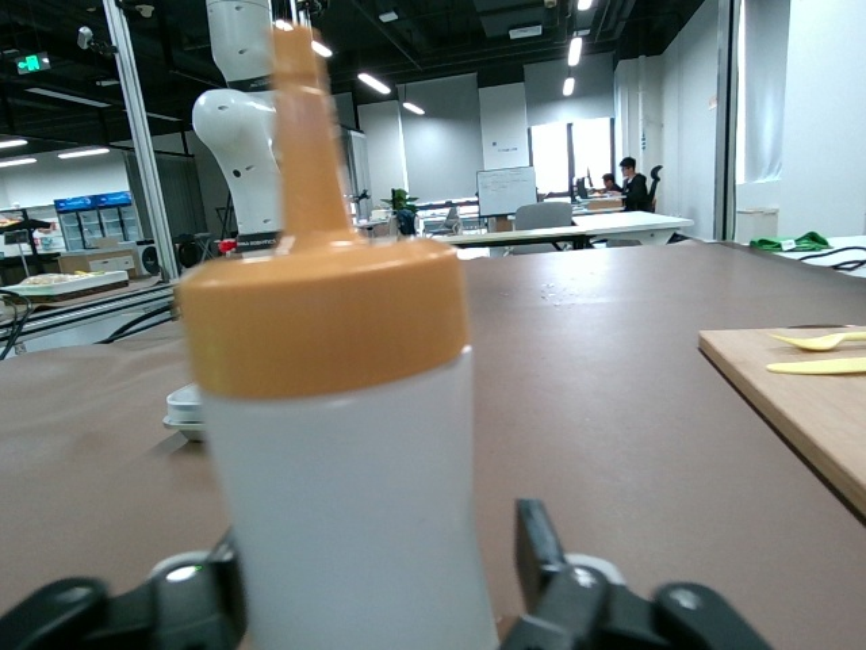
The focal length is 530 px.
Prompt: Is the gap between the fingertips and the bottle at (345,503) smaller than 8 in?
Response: yes

